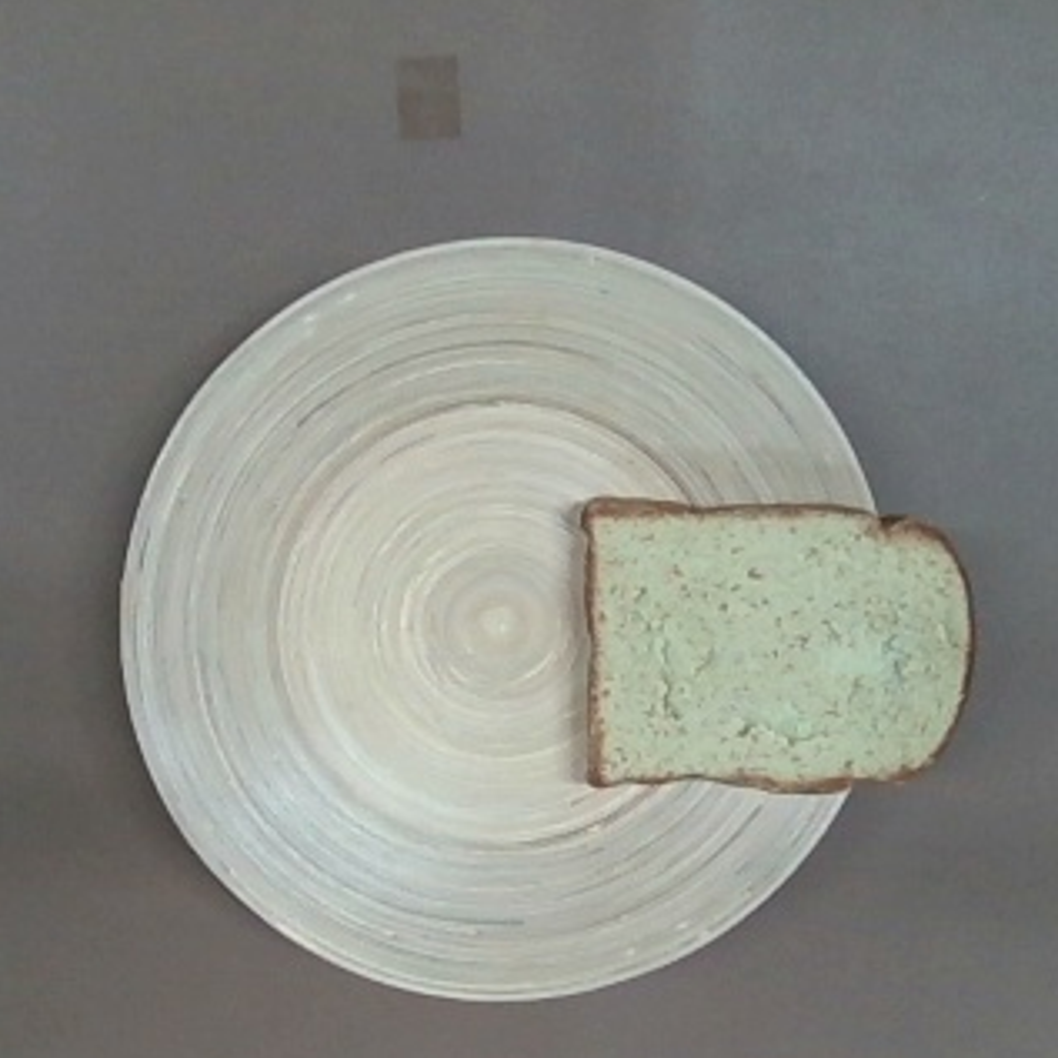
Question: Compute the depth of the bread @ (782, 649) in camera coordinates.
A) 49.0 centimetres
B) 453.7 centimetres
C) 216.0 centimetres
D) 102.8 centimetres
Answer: A)

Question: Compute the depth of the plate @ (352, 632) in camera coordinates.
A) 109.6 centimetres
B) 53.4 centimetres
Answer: B)

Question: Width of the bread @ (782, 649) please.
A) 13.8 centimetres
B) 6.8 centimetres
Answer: A)

